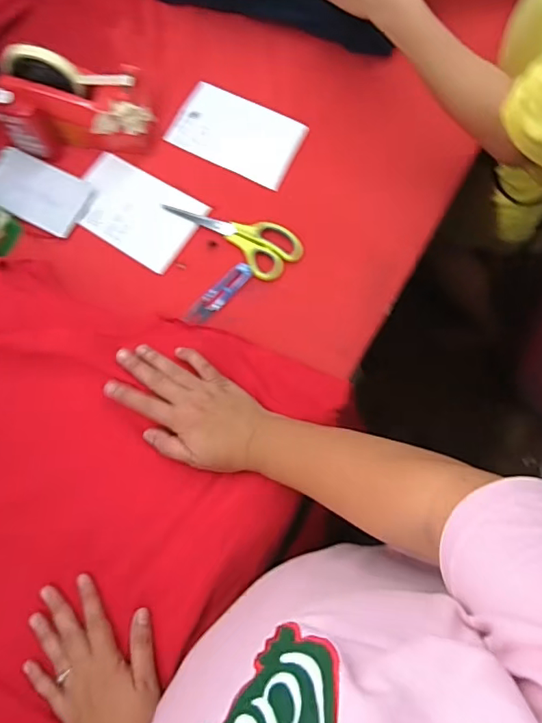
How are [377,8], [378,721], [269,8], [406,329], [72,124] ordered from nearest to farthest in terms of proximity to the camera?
[378,721]
[377,8]
[72,124]
[269,8]
[406,329]

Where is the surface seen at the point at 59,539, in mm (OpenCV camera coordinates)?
(-226, 186, 570)

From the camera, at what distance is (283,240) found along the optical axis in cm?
64.6

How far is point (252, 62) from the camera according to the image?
28.24 inches

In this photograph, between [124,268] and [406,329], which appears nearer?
[124,268]

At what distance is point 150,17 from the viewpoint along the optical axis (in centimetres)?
73.3

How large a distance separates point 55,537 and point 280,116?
23.57 inches

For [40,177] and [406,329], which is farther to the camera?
[406,329]

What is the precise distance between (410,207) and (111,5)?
1.793ft

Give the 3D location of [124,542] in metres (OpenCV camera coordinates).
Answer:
(-0.153, 0.185, 0.555)

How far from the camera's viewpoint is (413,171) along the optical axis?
0.633 meters

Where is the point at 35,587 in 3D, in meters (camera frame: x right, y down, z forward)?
(-0.246, 0.232, 0.563)

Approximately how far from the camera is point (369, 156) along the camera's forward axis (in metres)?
0.653

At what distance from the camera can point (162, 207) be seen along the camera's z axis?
2.193 ft

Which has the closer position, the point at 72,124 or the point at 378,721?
the point at 378,721

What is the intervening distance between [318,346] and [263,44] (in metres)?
0.467

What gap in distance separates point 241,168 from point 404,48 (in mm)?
249

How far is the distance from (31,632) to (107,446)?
19.8 centimetres

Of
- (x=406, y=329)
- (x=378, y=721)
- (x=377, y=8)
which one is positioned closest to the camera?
(x=378, y=721)

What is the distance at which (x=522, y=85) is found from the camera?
19.81 inches

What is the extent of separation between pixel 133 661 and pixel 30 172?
0.594m

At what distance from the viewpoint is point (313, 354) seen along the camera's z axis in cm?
62.3

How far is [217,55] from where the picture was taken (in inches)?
28.44
